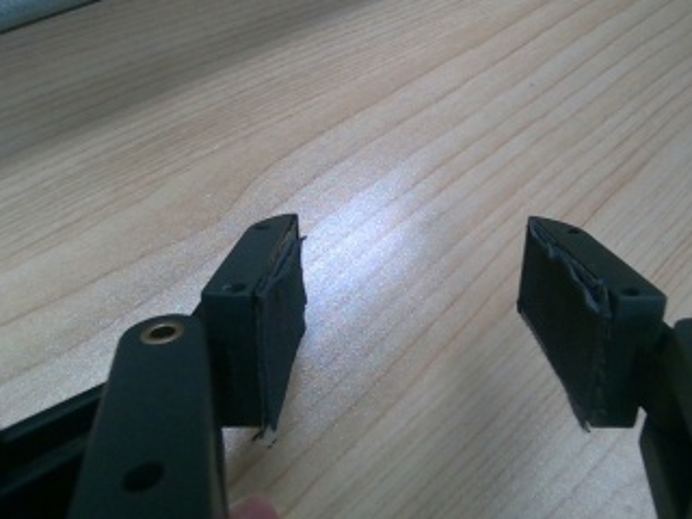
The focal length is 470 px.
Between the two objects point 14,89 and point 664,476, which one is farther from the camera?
point 14,89

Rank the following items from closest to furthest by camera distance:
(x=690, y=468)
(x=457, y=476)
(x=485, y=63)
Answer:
(x=690, y=468) < (x=457, y=476) < (x=485, y=63)

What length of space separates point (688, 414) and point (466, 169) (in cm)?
10.2

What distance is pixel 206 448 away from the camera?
5.3cm

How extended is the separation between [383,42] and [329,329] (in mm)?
106

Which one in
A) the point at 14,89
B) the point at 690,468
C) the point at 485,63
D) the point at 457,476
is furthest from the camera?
the point at 485,63

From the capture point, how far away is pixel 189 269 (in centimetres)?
12.3

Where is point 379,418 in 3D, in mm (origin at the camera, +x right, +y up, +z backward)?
(8, -38, -113)

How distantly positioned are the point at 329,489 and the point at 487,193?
9.5 cm

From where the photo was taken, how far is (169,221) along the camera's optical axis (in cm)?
12.8

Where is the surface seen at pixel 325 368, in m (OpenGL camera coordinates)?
(-0.005, -0.027, -0.117)

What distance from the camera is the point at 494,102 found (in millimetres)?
161

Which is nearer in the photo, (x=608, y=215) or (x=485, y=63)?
(x=608, y=215)

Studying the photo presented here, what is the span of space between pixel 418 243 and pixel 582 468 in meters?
0.07

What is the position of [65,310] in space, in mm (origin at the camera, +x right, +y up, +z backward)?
(-66, -12, -115)

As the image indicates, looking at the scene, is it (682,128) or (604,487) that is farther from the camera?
(682,128)

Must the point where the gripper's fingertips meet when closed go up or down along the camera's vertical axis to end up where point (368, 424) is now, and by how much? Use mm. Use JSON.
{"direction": "down", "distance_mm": 44}

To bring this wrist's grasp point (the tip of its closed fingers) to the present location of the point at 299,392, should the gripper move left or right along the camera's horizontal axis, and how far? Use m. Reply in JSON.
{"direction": "left", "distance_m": 0.024}

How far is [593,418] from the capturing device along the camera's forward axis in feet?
0.26

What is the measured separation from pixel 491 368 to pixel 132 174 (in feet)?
0.36

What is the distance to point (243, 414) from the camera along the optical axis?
0.08 meters

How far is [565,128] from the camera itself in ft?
0.53

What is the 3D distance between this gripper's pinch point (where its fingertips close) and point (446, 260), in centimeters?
3.1

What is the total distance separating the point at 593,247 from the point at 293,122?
9.6cm

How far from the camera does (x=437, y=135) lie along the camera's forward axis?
152 mm

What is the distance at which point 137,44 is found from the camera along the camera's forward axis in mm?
150

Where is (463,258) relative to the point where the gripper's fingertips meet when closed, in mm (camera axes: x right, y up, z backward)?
(21, -4, -27)
